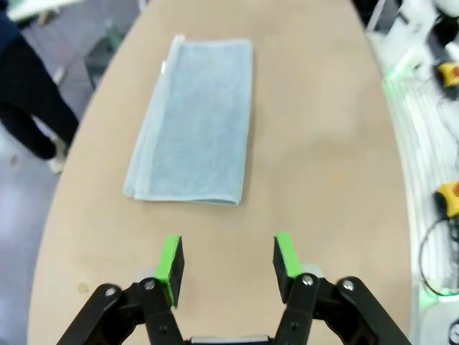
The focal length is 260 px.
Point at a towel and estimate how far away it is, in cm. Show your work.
Pixel: (197, 122)
Endpoints: (145, 115), (249, 125)
Span in pixels = sqrt((249 - 145)^2 + (125 - 115)^2) = 104 px
Actual span ≈ 18.2 cm
Depth = focal length * actual span / span in pixels = 260 * 18.2 / 104 = 45.5 cm
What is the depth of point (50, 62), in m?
1.824
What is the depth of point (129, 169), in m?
0.395
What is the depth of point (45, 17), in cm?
223.8
